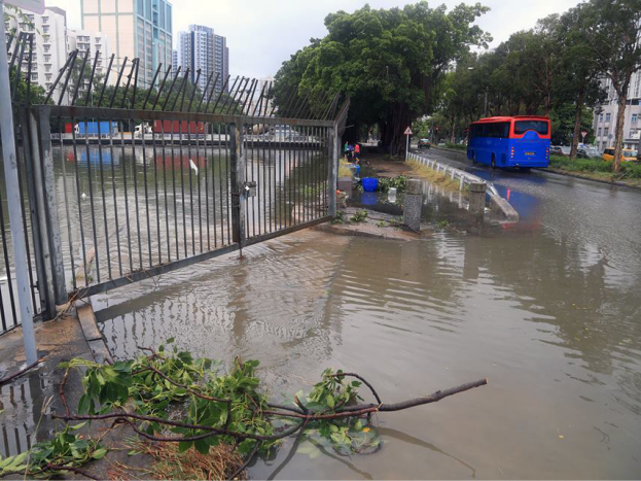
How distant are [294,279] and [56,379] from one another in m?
3.73

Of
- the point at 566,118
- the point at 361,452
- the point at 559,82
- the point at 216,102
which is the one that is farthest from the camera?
the point at 566,118

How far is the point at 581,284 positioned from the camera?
7178 millimetres

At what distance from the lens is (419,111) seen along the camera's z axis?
3405 centimetres

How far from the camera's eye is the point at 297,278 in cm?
711

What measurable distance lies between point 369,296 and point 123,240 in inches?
199

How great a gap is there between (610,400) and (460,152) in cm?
5362

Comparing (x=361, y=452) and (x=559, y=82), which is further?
(x=559, y=82)

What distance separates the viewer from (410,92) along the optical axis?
105 ft

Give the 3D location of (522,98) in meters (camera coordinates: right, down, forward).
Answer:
(14.60, -10.28, 38.16)

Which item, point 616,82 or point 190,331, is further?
point 616,82

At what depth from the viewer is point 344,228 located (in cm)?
1017

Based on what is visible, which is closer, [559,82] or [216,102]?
[216,102]

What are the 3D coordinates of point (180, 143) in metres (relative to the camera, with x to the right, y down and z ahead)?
(-1.63, -1.12, 6.06)

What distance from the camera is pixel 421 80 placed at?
33.4m

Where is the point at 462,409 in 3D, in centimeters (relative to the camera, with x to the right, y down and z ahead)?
(103, 123, 384)

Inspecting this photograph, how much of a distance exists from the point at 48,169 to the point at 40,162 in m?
0.09

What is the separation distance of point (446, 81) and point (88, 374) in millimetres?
36602

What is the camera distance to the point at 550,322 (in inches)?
224

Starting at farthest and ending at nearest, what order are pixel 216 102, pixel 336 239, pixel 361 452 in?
1. pixel 336 239
2. pixel 216 102
3. pixel 361 452

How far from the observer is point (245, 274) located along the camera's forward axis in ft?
23.6

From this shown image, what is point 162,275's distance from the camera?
7055 millimetres

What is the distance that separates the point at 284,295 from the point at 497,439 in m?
3.38
